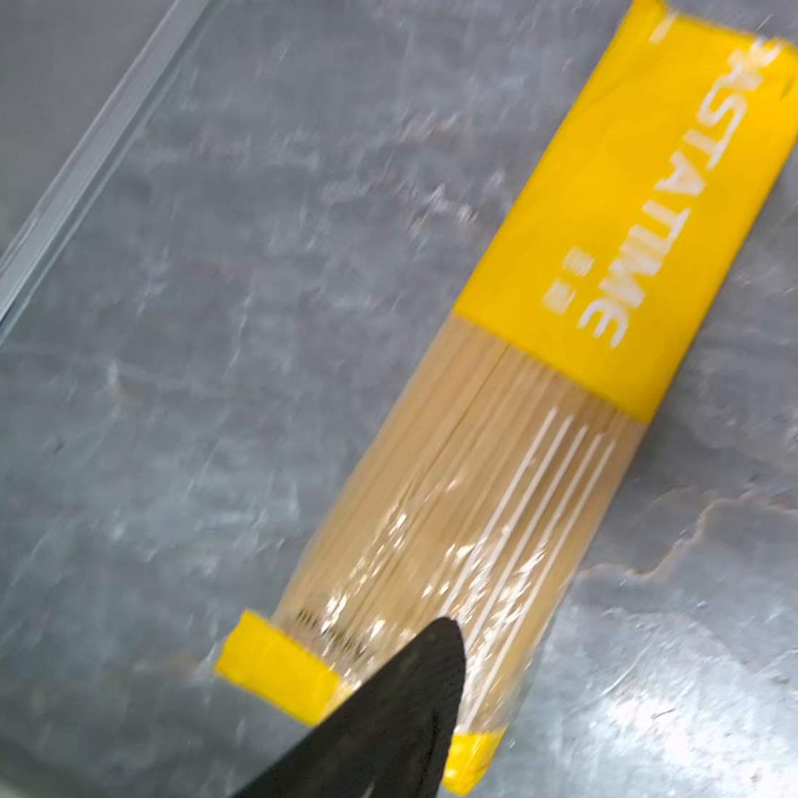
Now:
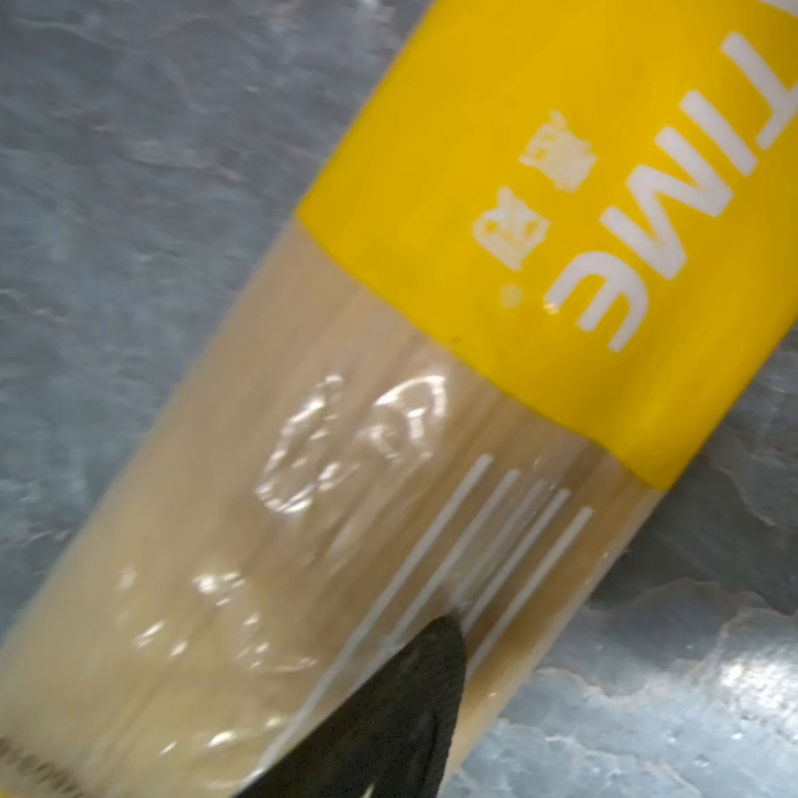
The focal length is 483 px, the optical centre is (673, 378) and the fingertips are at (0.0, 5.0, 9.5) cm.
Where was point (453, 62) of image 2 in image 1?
[527, 235]
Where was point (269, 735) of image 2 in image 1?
[442, 596]
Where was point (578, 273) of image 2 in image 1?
[591, 311]
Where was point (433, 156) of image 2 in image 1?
[521, 275]
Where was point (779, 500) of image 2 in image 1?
[718, 432]
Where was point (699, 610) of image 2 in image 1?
[685, 507]
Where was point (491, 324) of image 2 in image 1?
[552, 342]
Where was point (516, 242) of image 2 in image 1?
[561, 302]
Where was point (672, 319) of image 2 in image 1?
[640, 327]
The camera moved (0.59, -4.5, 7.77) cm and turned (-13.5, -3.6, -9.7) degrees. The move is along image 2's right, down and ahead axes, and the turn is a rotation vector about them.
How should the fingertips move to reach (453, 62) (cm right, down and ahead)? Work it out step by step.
Match in image 1: (527, 235)
Lens distortion: small
Without the rotation = (527, 235) rotated by (13.5, 3.6, 9.7) degrees = (584, 80)
Parallax in x = 584 − 453 = 131 px
Pixels from centre = 584 − 673 = -89 px
Depth = (focal length × move right − pixels from centre × move ahead) ÷ parallax = (483 × 0.59 − (-89) × 7.77) ÷ 131 = (284.97 − (-691.53)) ÷ 131 = 976.5 ÷ 131 = 7.5 cm
Right of the camera ≈ -3.4 cm
Down from the camera ≈ -4.6 cm
Offset = (right, down, depth) − fingertips = (-3.4, -4.6, 7.5) − (0.0, 5.0, 9.5) = (-3.4, -9.6, -2.0) cm
Would the fingertips close on that exact spot? no
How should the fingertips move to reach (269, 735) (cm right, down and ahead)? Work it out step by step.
Match in image 1: (442, 596)
Lens distortion: small
Without the rotation = (442, 596) rotated by (13.5, 3.6, 9.7) degrees = (470, 432)
Parallax in y = 432 − 735 = -303 px
Pixels from centre = 432 − 378 = 54 px
Depth = (focal length × move down − pixels from centre × move ahead) ÷ parallax = (483 × (-4.5) − 54 × 7.77) ÷ (-303) = (-2173.5 − 419.58) ÷ (-303) = -2593.08 ÷ (-303) = 8.6 cm
Right of the camera ≈ -7.2 cm
Down from the camera ≈ 5.9 cm
Offset = (right, down, depth) − fingertips = (-7.2, 5.9, 8.6) − (0.0, 5.0, 9.5) = (-7.2, 0.9, -0.9) cm
Would the fingertips close on that exact spot? no
